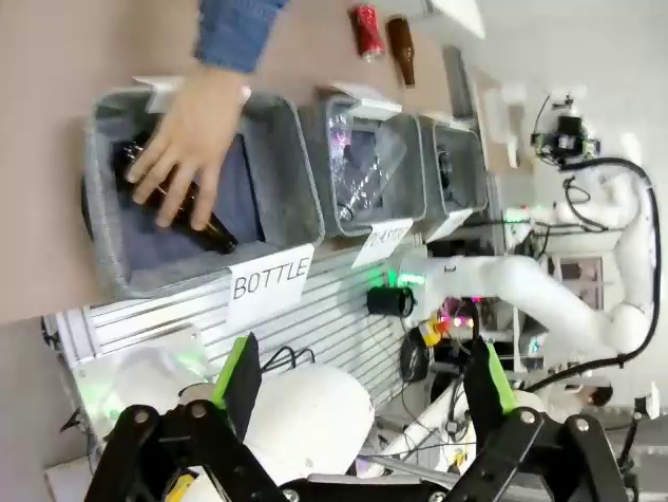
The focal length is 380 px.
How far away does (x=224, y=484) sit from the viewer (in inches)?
2.79

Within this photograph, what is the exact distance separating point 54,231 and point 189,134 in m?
0.200

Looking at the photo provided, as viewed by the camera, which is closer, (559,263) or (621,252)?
(621,252)

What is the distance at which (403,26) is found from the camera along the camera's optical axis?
883 mm

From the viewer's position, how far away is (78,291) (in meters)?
0.381

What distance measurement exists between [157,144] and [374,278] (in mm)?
712

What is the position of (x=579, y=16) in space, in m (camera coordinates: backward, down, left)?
(-2.206, -1.891, -1.981)

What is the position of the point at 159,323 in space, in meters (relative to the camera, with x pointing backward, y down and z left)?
(-0.527, 0.108, 0.261)

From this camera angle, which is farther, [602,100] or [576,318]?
[602,100]

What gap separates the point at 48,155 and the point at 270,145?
0.332 m

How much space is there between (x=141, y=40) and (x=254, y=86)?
0.217 meters

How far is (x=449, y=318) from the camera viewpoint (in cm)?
109.2

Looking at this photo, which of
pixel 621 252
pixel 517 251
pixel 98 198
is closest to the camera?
pixel 98 198

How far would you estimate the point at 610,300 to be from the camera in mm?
1944

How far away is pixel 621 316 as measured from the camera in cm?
69.1

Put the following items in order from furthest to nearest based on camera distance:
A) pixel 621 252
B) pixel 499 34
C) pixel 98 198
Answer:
1. pixel 499 34
2. pixel 621 252
3. pixel 98 198

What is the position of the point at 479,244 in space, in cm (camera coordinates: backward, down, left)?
(-179.6, -3.3, -71.7)

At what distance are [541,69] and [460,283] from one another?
8.527ft

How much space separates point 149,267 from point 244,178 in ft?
0.682

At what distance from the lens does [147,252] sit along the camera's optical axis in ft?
1.440

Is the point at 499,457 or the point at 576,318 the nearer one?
the point at 499,457

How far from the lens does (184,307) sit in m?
0.564

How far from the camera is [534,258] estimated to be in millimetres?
1959
